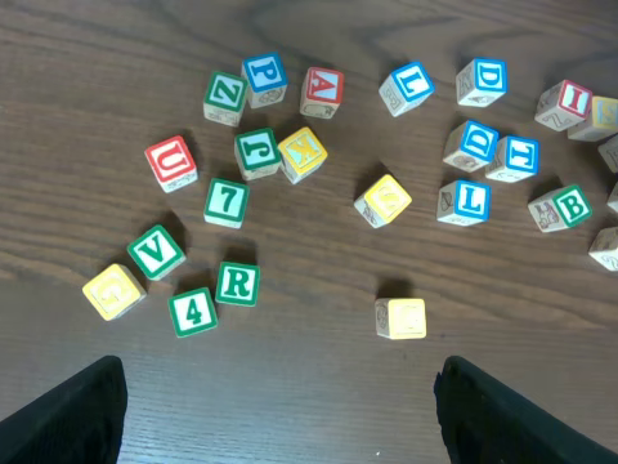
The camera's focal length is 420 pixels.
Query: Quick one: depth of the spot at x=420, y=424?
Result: 35.1cm.
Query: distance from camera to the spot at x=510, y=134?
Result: 40.9cm.
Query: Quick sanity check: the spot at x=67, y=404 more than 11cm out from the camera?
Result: No.
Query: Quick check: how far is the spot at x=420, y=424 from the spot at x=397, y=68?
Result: 29.8cm.
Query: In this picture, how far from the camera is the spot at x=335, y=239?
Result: 35.9cm.
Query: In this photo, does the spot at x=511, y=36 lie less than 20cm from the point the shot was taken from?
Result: No.
